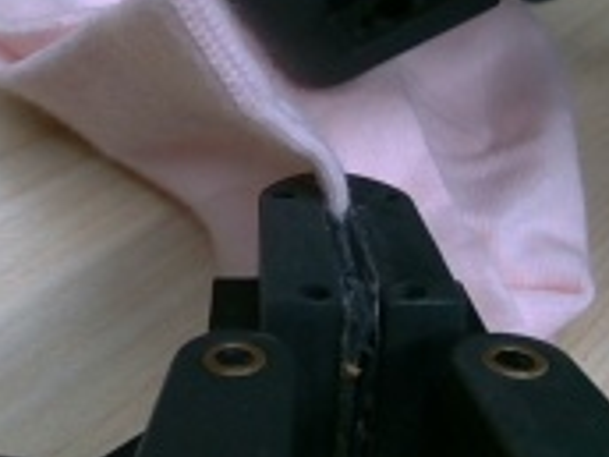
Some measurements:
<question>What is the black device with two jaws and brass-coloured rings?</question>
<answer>A gripper</answer>
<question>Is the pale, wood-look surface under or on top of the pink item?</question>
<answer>Under</answer>
<question>Please report the distance between the lens and point column 462, row 423. Give it in meters. No need to be exact.</question>
<answer>About 0.07 m.</answer>
<question>What's the depth to the held sock @ column 221, row 97? Give it in meters. No need to be exact.</question>
<answer>It's 0.09 m away.</answer>
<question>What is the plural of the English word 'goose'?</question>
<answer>Geese</answer>
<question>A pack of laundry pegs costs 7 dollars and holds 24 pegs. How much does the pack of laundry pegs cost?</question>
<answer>7 dollars</answer>
<question>Quick one: how much further out is point column 238, row 260 than point column 277, row 249? Give it in meters. No need to be exact.</question>
<answer>Point column 238, row 260 is farther by 0.03 m.</answer>
<question>The held sock @ column 221, row 97 and point column 373, row 115: distance? Give it in meters. No need to be exact.</question>
<answer>About 0.03 m, straight-line.</answer>
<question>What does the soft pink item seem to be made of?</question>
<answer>It seems to be made of fabric.</answer>
